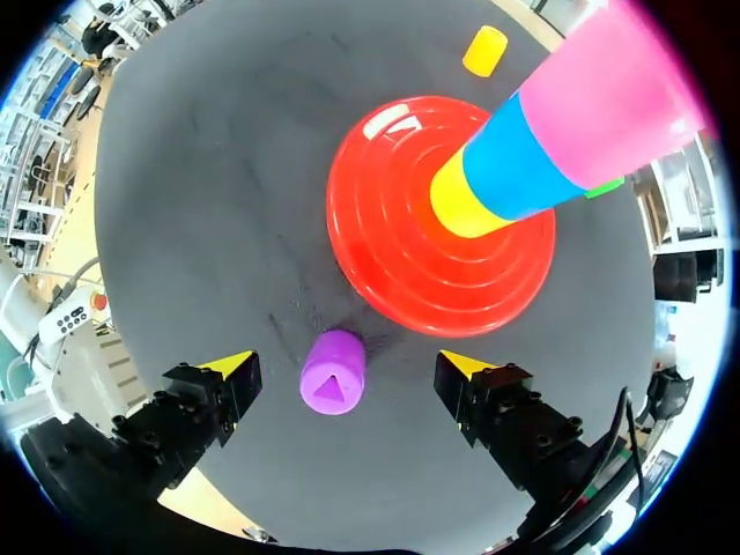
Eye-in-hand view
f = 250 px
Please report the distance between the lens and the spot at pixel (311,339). Approximately 15.7 centimeters.
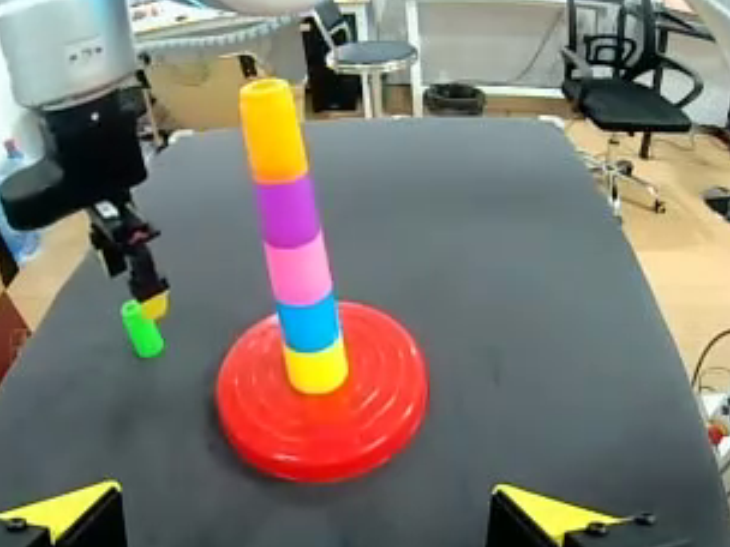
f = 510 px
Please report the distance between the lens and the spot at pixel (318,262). Approximately 32.7 centimeters.
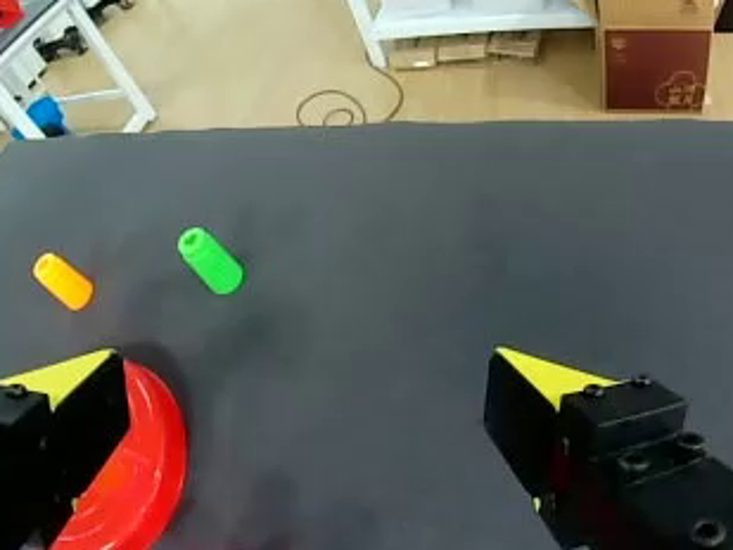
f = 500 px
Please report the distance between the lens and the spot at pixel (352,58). Approximately 182.2 centimeters.
